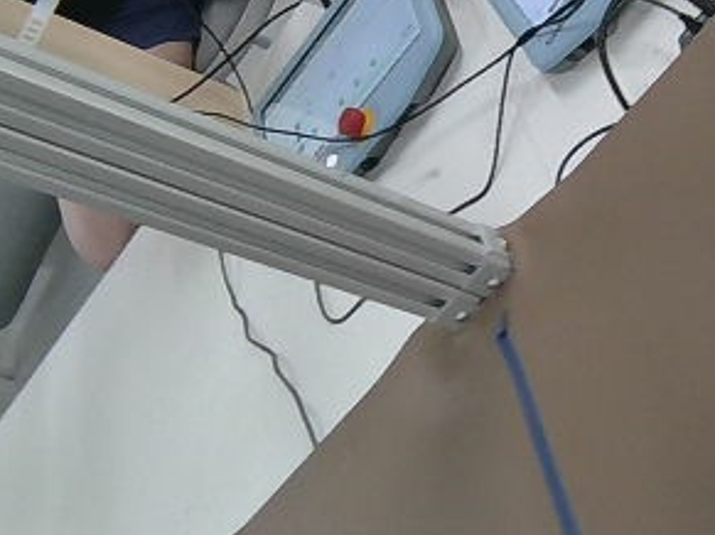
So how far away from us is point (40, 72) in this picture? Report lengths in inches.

21.8 in

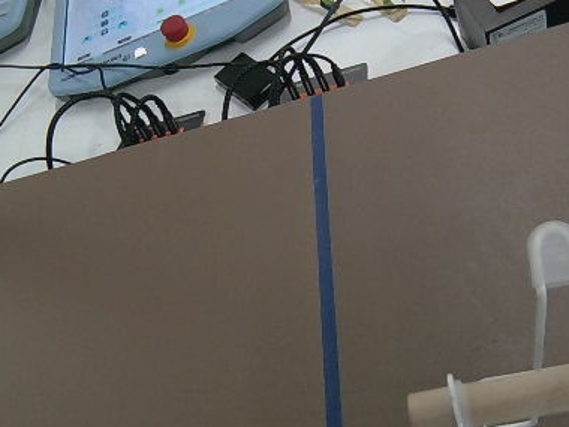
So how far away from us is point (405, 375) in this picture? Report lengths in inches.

15.8 in

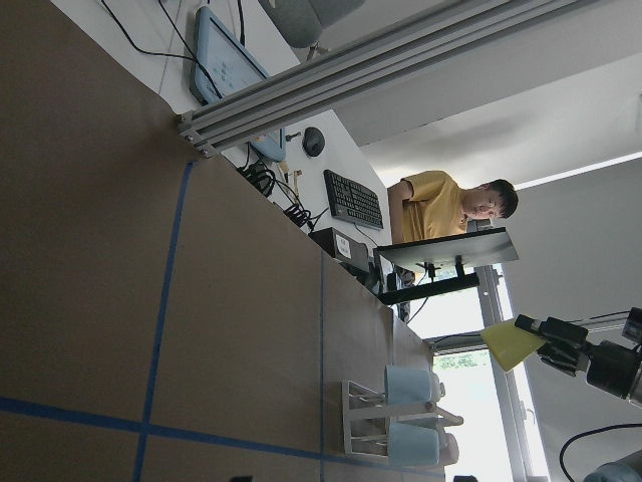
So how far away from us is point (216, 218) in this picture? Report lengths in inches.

26.4 in

